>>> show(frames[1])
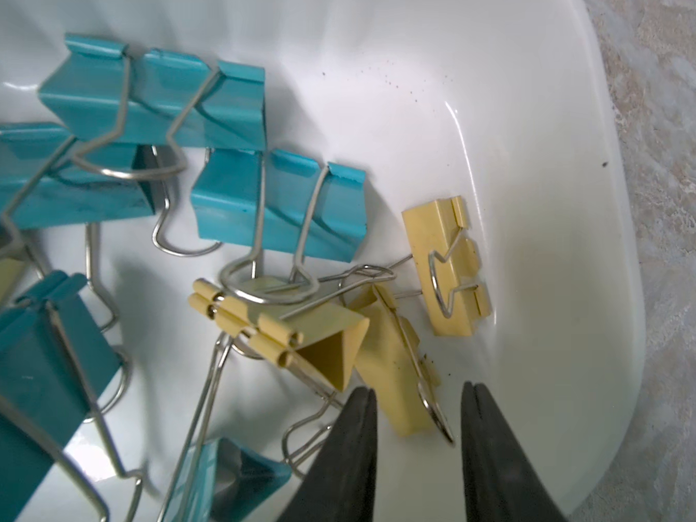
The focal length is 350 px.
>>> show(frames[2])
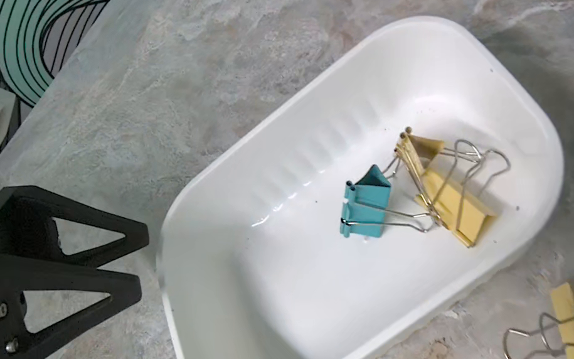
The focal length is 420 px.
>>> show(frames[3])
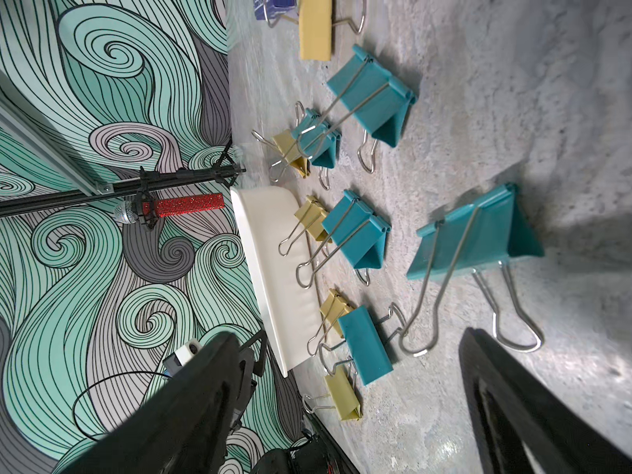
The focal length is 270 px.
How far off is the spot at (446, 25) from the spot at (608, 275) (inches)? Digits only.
3.7
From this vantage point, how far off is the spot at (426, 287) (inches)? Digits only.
5.3
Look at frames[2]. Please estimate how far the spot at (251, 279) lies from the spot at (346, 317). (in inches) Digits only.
3.5
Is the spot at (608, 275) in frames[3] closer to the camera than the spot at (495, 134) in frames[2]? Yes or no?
Yes.
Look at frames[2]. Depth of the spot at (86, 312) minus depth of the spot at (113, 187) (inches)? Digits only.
-8.6
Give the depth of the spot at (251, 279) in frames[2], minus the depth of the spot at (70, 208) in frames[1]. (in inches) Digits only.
8.5
